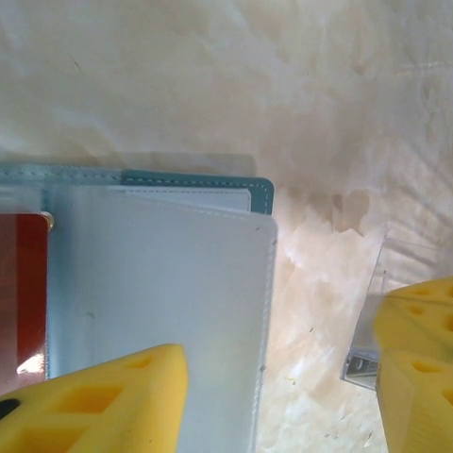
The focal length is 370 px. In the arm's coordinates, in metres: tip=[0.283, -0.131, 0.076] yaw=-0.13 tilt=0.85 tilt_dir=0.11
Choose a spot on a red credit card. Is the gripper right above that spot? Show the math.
Red credit card: at (14, 236)
Going straight down, the gripper lands at: (154, 292)
Error right in the picture ≈ -0.041 m
Error up in the picture ≈ 0.033 m
Picture right, in the arm's axes = (cos(yaw), sin(yaw)) = (cos(-0.13), sin(-0.13)) = (0.992, -0.130)
Picture up, in the arm's axes = (-sin(yaw), cos(yaw)) = (0.130, 0.992)
Move = error right × picture right + error up × picture up = -0.041 × (0.992, -0.130) + 0.033 × (0.130, 0.992) = (-0.036, 0.038) m
Goal = tip + move = (0.283, -0.131) + (-0.036, 0.038) = (0.247, -0.093) m
Length of the move = √((-0.036)² + 0.038²) = 0.052 m
Lined up (within 0.02 m)? 0.052 ≥ 0.02, so no
